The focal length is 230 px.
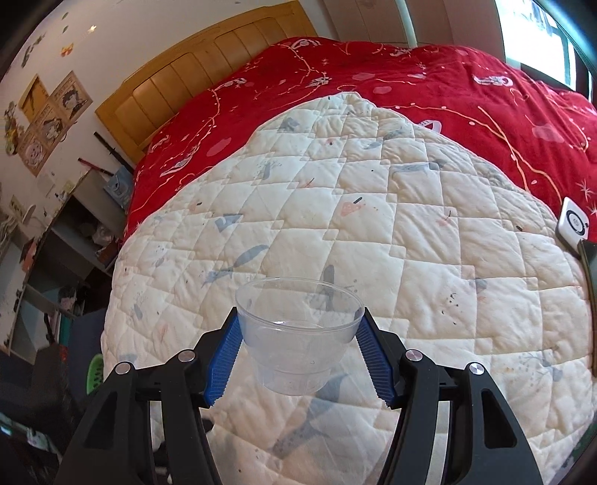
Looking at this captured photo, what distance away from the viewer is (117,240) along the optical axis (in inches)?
51.09

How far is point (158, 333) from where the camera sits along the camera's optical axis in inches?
10.45

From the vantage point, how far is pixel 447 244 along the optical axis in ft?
0.662

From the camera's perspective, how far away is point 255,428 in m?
0.157

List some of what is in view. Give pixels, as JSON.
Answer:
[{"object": "clear plastic cup", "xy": [298, 335]}]

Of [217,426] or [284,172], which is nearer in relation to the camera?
[217,426]

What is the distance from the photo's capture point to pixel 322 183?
1.068 ft

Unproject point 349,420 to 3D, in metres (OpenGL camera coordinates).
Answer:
(0.037, -0.120, -0.131)

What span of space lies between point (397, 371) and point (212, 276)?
10.67 inches

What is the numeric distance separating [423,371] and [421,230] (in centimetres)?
19.6

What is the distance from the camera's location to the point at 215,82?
1.227 m

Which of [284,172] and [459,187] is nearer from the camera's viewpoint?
[459,187]

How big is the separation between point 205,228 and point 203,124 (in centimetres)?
84.3

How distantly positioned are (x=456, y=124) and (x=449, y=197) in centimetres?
22.8

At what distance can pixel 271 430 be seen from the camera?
5.93 inches

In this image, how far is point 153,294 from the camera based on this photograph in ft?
1.034

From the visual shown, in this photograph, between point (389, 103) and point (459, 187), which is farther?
point (389, 103)

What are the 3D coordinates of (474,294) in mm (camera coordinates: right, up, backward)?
(159, -36, -160)
